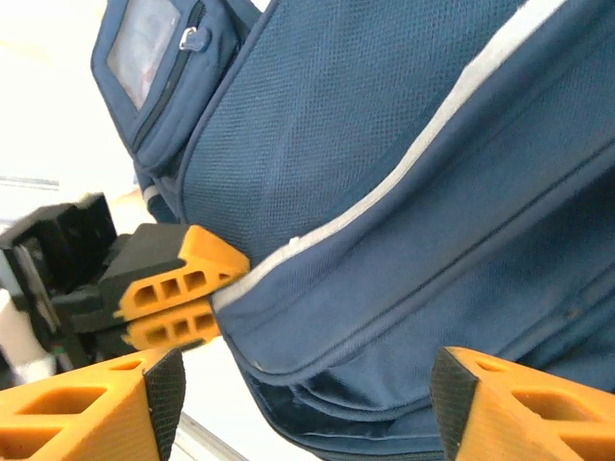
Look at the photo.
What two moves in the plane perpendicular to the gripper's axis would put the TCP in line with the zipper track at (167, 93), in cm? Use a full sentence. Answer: In the gripper frame, pointing the fingers straight at the zipper track at (167, 93) calls for a shift of 9 cm left and 4 cm up.
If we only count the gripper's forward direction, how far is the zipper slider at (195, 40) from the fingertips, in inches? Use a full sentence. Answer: The forward offset of the zipper slider at (195, 40) from the gripper's fingertips along the gripper's axis is 7 in.
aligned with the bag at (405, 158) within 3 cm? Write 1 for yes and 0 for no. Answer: 0
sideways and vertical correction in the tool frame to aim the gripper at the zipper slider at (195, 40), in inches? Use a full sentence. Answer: The alignment correction needed for the zipper slider at (195, 40) in the gripper frame is 3 in left and 3 in up.
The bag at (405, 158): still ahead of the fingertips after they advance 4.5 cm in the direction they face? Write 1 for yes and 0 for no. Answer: 1
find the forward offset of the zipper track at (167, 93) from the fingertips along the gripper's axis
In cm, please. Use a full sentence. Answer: Depth-wise, along the approach, the zipper track at (167, 93) lies in front of the fingers by 18 cm.
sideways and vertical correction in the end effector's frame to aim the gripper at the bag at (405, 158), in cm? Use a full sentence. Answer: To line the gripper up with the bag at (405, 158) in its own frame, it should move 4 cm right and 3 cm up.
